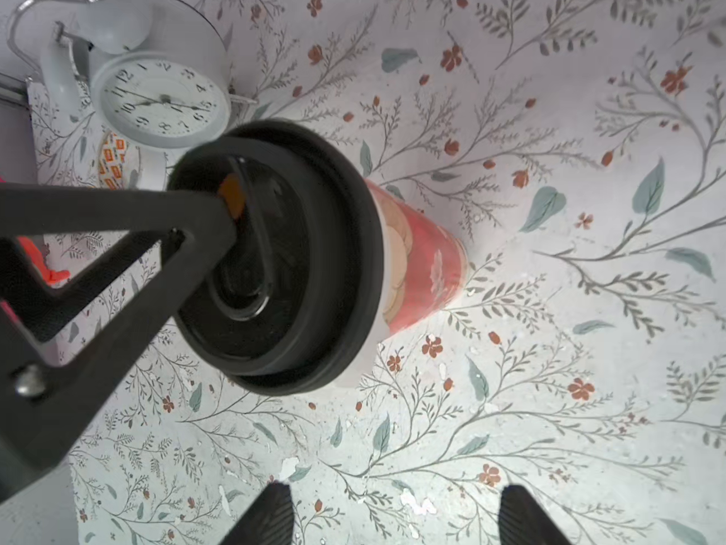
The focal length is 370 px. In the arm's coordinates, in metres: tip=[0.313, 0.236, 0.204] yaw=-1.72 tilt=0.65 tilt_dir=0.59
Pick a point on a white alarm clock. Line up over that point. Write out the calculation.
White alarm clock: pixel (144, 52)
Where the gripper would land: (520, 374)
Gap right in the image ≈ -0.244 m
Gap up in the image ≈ 0.214 m
Image right, in the arm's axes = (cos(yaw), sin(yaw)) = (cos(-1.72), sin(-1.72)) = (-0.149, -0.989)
Image up, in the arm's axes = (-sin(yaw), cos(yaw)) = (0.989, -0.149)
Move = gap right · image right + gap up · image up = -0.244 · (-0.149, -0.989) + 0.214 · (0.989, -0.149) = (0.248, 0.209) m
Goal = tip + move = (0.313, 0.236) + (0.248, 0.209) = (0.561, 0.445) m
Length of the move = √(0.248² + 0.209²) = 0.324 m
Lined up to begin with (within 0.02 m)? 0.324 ≥ 0.02, so no
